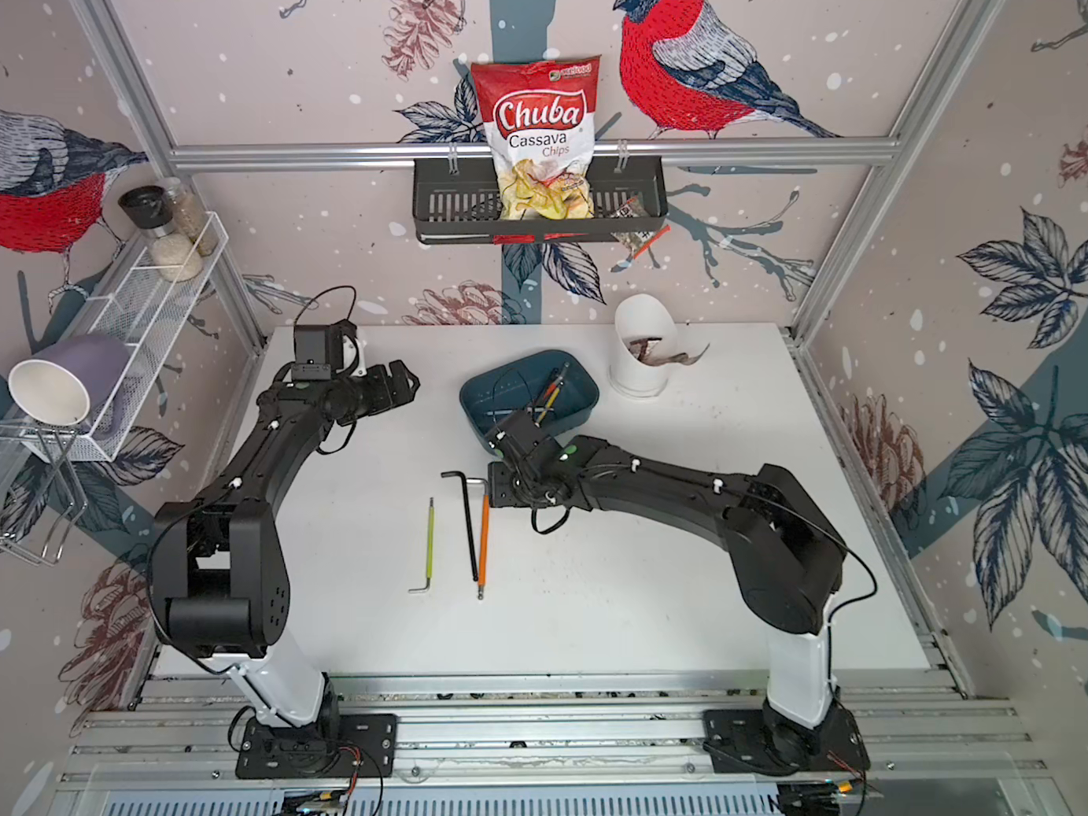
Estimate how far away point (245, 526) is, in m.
0.469
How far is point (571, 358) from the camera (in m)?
1.113
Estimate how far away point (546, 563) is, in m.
0.914
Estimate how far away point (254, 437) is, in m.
0.583
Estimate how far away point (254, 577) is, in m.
0.468
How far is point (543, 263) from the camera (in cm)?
117.3
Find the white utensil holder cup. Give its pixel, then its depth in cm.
(644, 326), 107.6 cm
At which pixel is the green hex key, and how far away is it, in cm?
(432, 515), 96.4 cm
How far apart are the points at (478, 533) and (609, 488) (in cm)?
38.3
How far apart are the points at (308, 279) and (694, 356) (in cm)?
77.8
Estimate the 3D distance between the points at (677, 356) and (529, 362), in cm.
27.7
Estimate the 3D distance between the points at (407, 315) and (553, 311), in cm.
32.1
